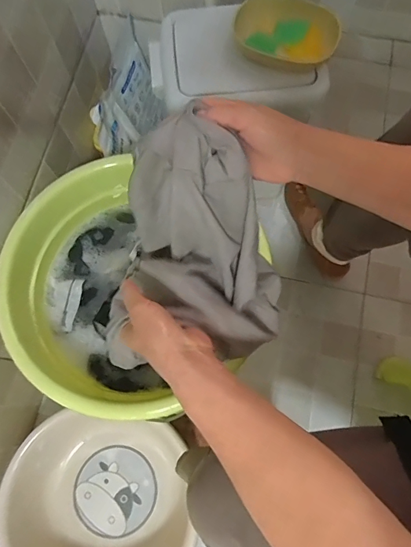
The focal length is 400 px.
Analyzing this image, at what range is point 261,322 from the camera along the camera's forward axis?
487mm

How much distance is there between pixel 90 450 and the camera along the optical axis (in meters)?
0.765

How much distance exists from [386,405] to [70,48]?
851 mm

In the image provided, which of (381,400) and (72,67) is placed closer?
(72,67)

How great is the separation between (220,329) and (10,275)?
296mm

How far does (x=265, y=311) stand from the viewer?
0.488 m

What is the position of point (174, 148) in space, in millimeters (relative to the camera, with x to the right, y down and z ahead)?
(-31, -125, 400)

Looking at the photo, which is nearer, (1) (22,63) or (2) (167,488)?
(1) (22,63)

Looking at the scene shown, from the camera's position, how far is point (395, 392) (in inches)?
30.96

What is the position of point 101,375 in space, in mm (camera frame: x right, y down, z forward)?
(-149, 147, 574)

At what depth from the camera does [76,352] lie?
58.4 centimetres

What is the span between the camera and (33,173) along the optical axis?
597 millimetres

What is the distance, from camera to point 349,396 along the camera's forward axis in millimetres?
790

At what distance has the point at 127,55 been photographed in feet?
2.441

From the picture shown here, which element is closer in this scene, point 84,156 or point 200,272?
point 200,272

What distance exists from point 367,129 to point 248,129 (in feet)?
2.442

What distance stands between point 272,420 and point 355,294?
0.595 m

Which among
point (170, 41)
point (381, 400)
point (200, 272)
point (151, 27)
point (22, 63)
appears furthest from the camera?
point (381, 400)

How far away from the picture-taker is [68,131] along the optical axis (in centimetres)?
67.8

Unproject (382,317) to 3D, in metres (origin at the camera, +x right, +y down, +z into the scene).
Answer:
(0.372, 0.092, 0.839)

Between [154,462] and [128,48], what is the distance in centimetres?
77.9

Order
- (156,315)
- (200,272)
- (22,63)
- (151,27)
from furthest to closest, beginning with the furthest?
(151,27) > (22,63) > (200,272) > (156,315)

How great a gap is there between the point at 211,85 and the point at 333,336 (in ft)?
1.783
